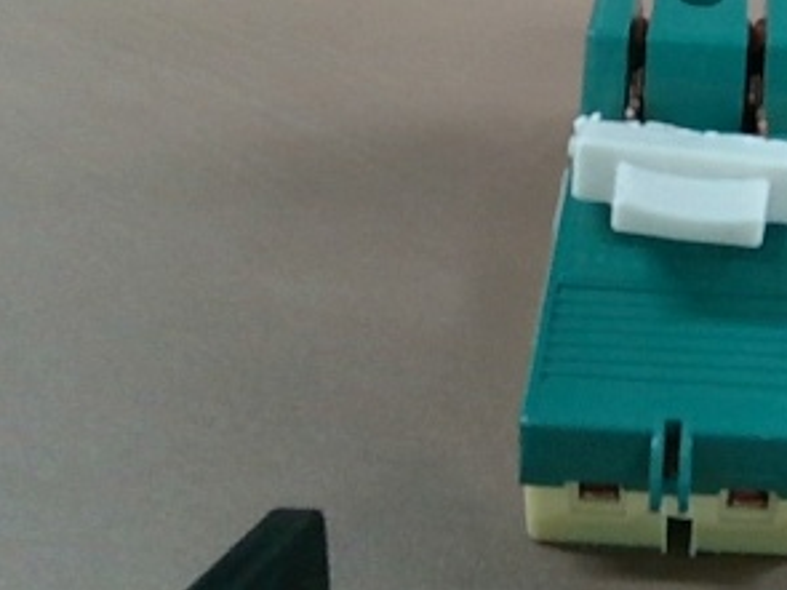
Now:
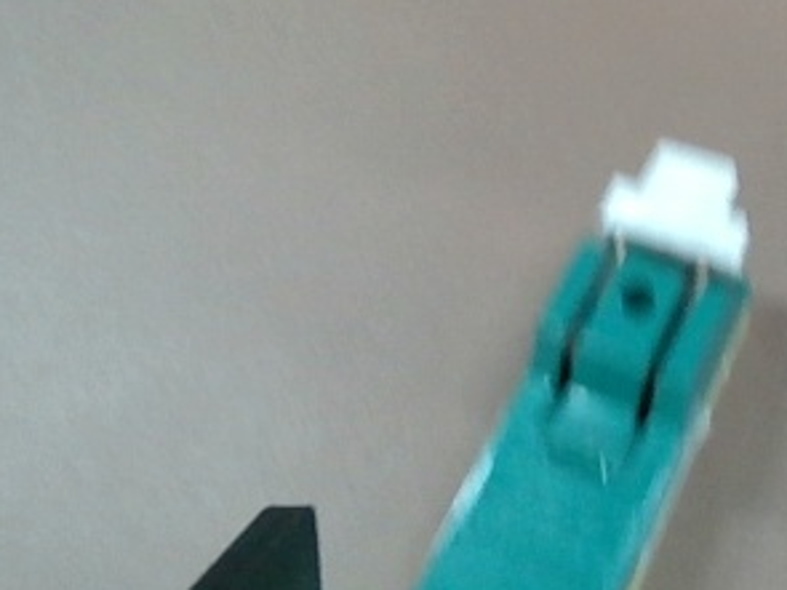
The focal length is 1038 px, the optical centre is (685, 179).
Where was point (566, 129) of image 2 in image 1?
[495, 18]
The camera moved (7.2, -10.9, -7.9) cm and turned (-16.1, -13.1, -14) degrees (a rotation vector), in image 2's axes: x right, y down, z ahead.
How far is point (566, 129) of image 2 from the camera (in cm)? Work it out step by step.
In image 1: (495, 18)
Lens distortion: small
Without the rotation = (495, 18) rotated by (16.1, 13.1, 14) degrees = (813, -314)
Shift in y = -314 − 129 = -443 px
Pixels from centre = -314 − 179 = -493 px
Depth = (focal length × move down − pixels from centre × move ahead) / shift = (1038 × (-10.9) − (-493) × (-7.9)) / (-443) = (-11314.2 − 3894.7) / (-443) = -15208.9 / (-443) = 34.3 cm
